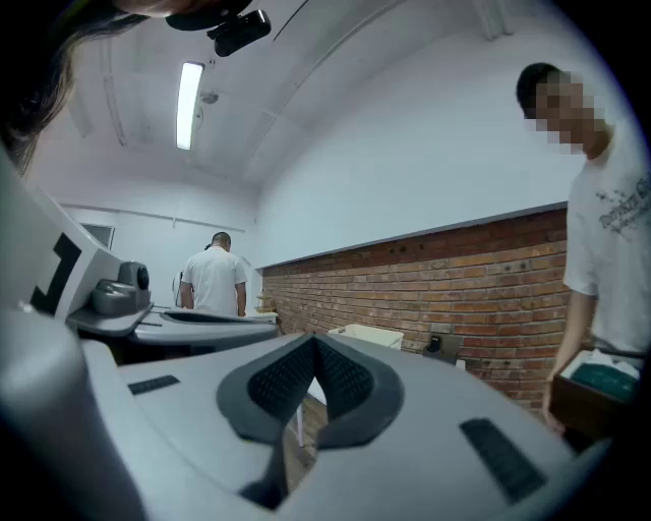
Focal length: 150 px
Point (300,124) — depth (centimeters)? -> 152
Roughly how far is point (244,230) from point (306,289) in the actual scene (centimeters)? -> 179
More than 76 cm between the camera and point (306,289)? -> Yes.
